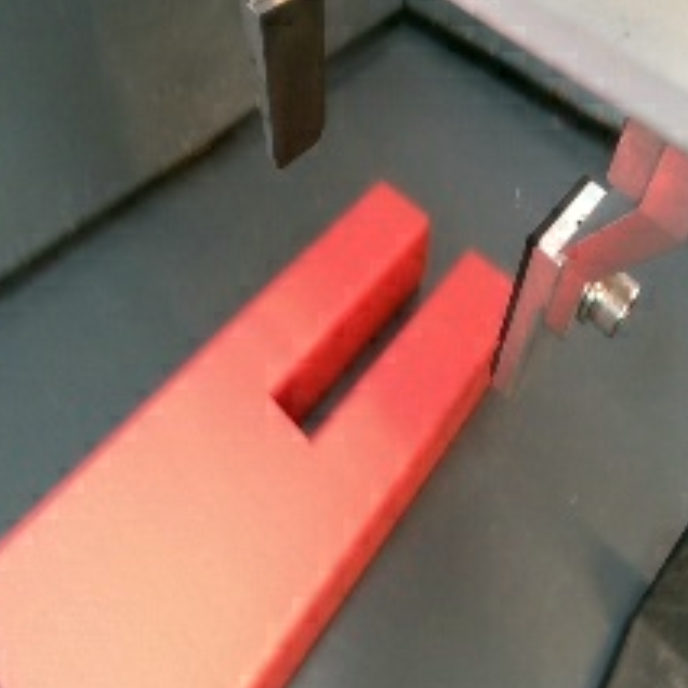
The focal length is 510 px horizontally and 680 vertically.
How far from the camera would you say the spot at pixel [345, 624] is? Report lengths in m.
0.137 meters
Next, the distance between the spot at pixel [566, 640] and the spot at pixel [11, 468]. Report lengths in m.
0.167 meters
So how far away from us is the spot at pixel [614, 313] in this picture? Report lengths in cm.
10.5 centimeters
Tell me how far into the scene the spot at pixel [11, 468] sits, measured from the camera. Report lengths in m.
0.158 meters
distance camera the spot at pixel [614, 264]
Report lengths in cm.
9.7 centimeters
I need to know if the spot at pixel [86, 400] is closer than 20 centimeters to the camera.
yep
